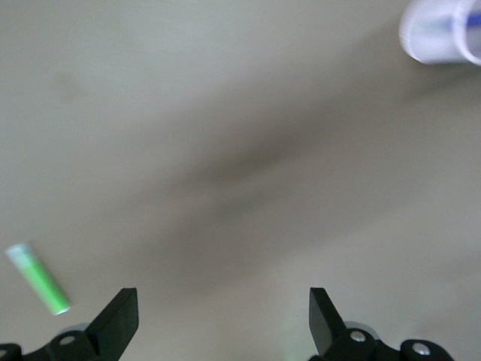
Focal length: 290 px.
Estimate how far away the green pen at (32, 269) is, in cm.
47.9
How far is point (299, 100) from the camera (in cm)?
39.9
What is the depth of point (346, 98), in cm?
40.4
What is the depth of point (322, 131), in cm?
41.8
